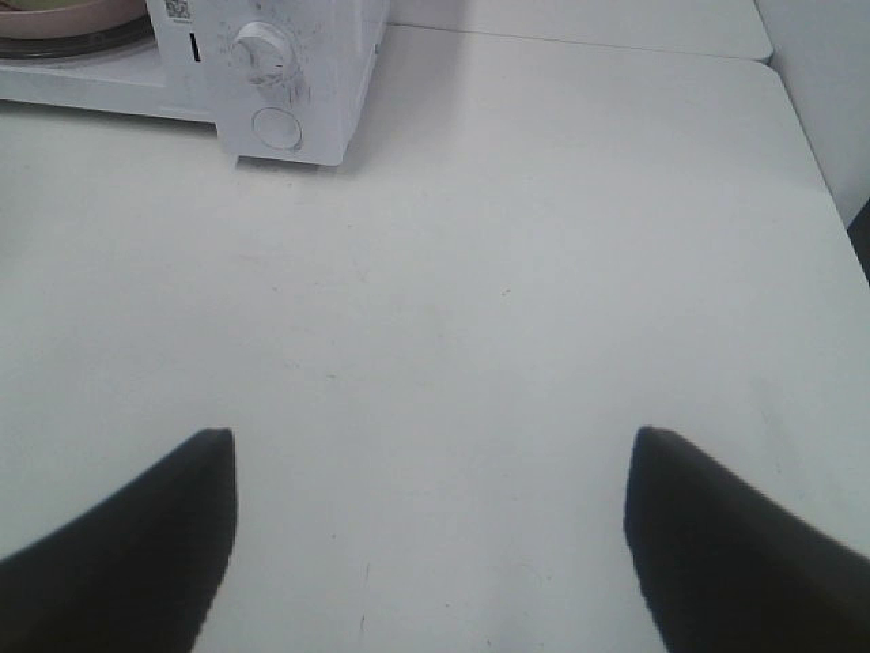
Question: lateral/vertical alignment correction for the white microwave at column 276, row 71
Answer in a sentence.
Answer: For a straight-on approach to the white microwave, shift the end effector 94 mm to the left and 53 mm up.

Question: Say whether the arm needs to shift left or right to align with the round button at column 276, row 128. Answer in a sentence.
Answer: The lateral correction needed for the round button at column 276, row 128 is to the left.

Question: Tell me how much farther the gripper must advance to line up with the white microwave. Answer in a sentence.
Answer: To be level with the white microwave, the gripper must still advance 364 mm.

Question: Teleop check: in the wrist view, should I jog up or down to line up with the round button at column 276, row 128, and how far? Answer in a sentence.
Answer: In tool coordinates, the vertical delta from the gripper's pointing axis to the round button at column 276, row 128 is 12 mm up.

